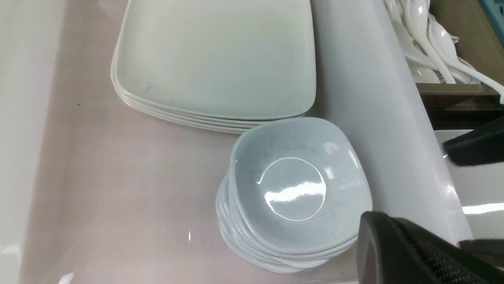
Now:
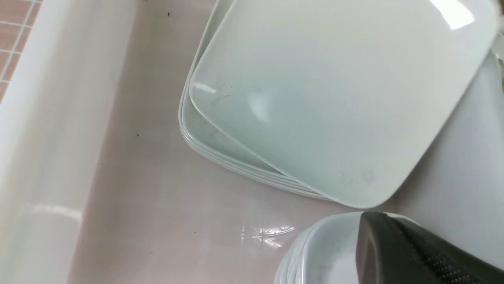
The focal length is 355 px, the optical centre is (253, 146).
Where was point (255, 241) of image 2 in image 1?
[201, 179]
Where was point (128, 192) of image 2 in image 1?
[75, 154]
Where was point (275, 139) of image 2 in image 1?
[204, 87]
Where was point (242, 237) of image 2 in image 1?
[188, 177]
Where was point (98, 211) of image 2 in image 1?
[49, 174]
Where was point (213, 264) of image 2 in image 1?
[164, 203]
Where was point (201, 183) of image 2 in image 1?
[143, 137]
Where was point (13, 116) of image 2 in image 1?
out of view
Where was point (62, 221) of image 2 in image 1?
[13, 182]
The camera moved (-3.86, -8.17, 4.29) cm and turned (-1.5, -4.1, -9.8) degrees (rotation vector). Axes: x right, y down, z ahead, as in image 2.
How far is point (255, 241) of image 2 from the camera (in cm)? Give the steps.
Same point in image 1: (201, 179)
Lens distortion: small
Corrected for the turn = (201, 179) rotated by (1.5, 4.1, 9.8) degrees = (223, 162)
Disparity in y = 162 - 241 = -79 px
Pixels from centre = 162 - 146 = 16 px
Depth = (focal length * move down - pixels from centre * move ahead) / disparity = (355 * (-8.17) - 16 * 4.29) / (-79) = (-2900.35 - 68.64) / (-79) = -2968.99 / (-79) = 37.6 cm
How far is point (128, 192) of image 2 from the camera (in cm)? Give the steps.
Same point in image 1: (75, 154)
Lens distortion: small
Corrected for the turn = (75, 154) rotated by (1.5, 4.1, 9.8) degrees = (107, 117)
Disparity in y = 117 - 192 = -75 px
Pixels from centre = 117 - 146 = -29 px
Depth = (focal length * move down - pixels from centre * move ahead) / disparity = (355 * (-8.17) - (-29) * 4.29) / (-75) = (-2900.35 - (-124.41)) / (-75) = -2775.94 / (-75) = 37.0 cm
